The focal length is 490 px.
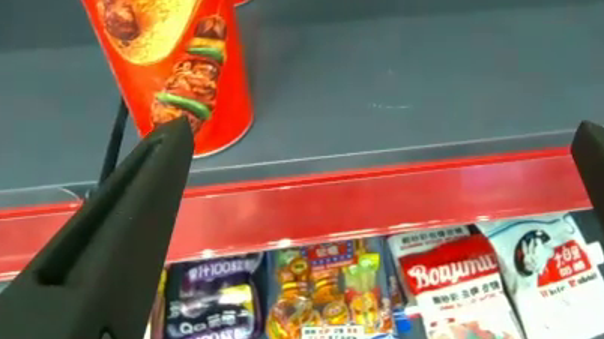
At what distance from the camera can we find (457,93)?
30.0 cm

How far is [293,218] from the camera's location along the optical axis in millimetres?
269

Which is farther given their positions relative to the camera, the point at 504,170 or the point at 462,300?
the point at 462,300

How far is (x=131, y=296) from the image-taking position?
0.301ft

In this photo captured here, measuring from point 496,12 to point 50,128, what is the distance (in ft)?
1.040

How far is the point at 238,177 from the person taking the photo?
0.269 m

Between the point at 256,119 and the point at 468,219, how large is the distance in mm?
136

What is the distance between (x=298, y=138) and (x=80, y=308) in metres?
0.211

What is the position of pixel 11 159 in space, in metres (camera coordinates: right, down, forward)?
(-0.161, -0.006, 0.290)

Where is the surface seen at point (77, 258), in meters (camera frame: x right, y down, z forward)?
(-0.036, 0.015, 0.084)

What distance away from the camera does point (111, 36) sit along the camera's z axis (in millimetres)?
228

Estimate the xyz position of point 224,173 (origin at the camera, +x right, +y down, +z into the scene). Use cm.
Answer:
(-4.1, 0.2, 26.8)

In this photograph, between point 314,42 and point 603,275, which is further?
point 603,275

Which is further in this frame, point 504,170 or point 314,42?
point 314,42

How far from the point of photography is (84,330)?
0.074 metres

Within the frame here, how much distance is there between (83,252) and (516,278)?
0.632 m

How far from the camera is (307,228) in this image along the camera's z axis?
0.271 metres

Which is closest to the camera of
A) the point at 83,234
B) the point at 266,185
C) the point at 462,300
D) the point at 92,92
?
the point at 83,234

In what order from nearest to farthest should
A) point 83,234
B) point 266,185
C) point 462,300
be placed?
point 83,234 → point 266,185 → point 462,300

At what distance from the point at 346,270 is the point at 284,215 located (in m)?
0.396

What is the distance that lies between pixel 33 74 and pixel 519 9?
0.351m

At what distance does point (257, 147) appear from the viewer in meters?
0.276

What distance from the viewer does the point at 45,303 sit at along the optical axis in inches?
2.93
